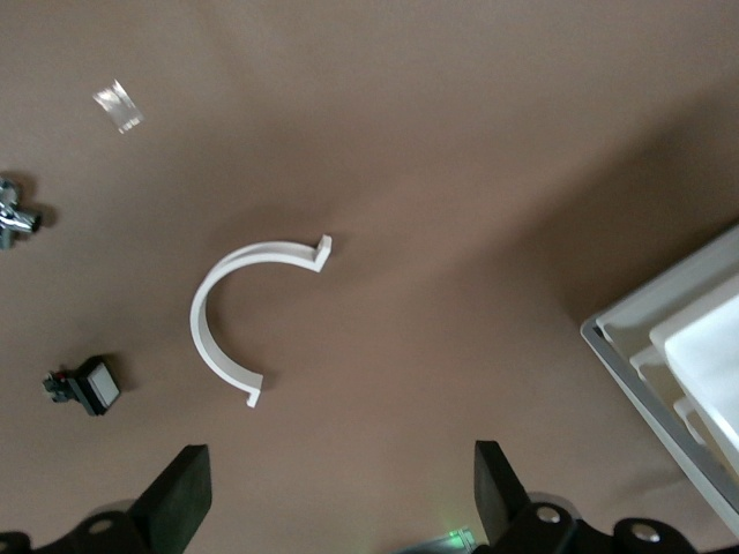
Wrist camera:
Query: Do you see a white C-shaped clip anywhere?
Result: yes
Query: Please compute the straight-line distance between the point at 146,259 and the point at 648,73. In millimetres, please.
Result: 455 mm
